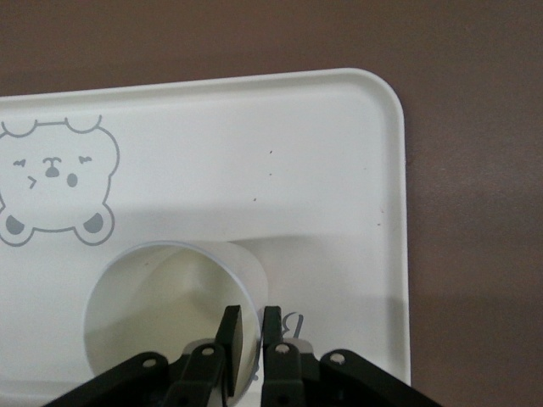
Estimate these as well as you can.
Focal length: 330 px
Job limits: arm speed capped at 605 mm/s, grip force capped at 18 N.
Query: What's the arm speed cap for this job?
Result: The arm speed is capped at 605 mm/s.
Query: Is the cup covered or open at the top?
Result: Open, no lid
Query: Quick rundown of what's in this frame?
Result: A black gripper is at a white cup on a white tray with a cartoon bear printed on it, all on a brown surface.
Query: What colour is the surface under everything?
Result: Brown
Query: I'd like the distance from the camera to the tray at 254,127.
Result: Approx. 21.1 cm
